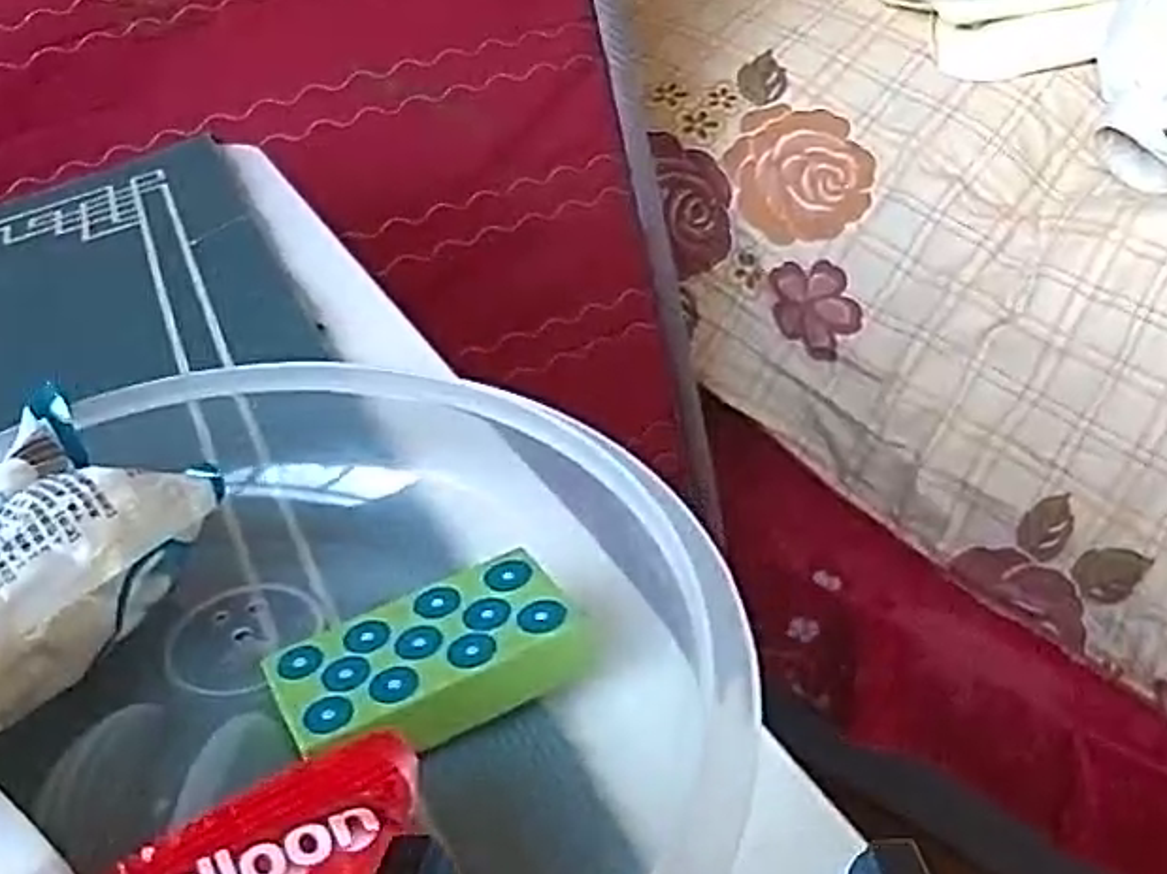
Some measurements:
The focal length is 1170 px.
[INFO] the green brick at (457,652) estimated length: 5.9 centimeters
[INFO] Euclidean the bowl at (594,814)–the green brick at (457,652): 4.0 centimeters
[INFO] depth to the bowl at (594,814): 20.9 centimeters
